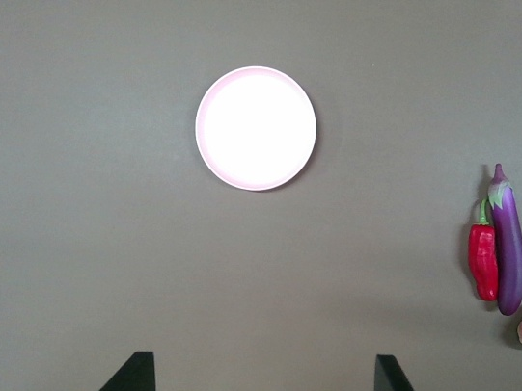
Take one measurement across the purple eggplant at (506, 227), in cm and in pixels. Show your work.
Actual size: about 24.2 cm
Opposite edges: (501, 165), (514, 312)
Size in the image = sqrt((514 - 501)^2 + (312 - 165)^2) = 148 px
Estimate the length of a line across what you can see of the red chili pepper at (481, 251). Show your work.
Actual size: about 14.2 cm
Opposite edges: (479, 216), (486, 300)
Size in the image = sqrt((486 - 479)^2 + (300 - 216)^2) = 84 px
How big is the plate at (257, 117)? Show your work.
Actual size: about 19.8 cm
Opposite edges: (255, 66), (255, 190)
Size in the image = 190 - 66 = 124 px
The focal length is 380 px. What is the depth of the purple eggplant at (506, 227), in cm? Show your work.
Depth = focal length * actual size / size in the image = 380 * 24.2 / 148 = 62.1 cm
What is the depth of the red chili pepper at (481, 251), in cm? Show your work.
Depth = focal length * actual size / size in the image = 380 * 14.2 / 84 = 64.2 cm
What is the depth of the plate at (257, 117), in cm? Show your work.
Depth = focal length * actual size / size in the image = 380 * 19.8 / 124 = 60.7 cm
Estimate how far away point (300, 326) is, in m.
0.668
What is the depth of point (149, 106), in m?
0.635
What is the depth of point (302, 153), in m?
0.617
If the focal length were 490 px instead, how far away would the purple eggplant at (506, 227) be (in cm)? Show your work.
Depth = focal length * actual size / size in the image = 490 * 24.2 / 148 = 80.1 cm
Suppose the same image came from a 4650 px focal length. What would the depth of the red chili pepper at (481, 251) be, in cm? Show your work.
Depth = focal length * actual size / size in the image = 4650 * 14.2 / 84 = 786.1 cm
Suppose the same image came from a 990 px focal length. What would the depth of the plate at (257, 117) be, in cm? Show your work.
Depth = focal length * actual size / size in the image = 990 * 19.8 / 124 = 158.1 cm
